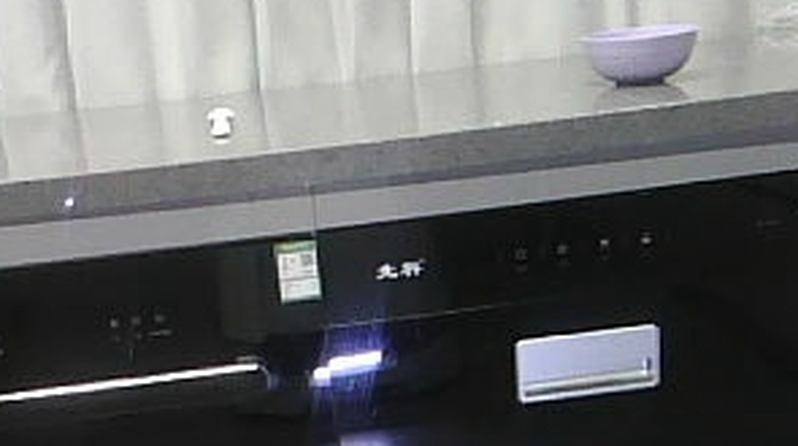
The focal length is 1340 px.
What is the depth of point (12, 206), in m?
1.38
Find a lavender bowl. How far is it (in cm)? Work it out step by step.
Pixel: (653, 52)
Edges: (591, 54), (691, 54)
Span in pixels = 691 − 591 = 100 px
Real span ≈ 11.4 cm
Distance from the camera = focal length × real span / span in pixels = 1340 × 11.4 / 100 = 152.8 cm
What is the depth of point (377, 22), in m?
1.98
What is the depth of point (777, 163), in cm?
146.3
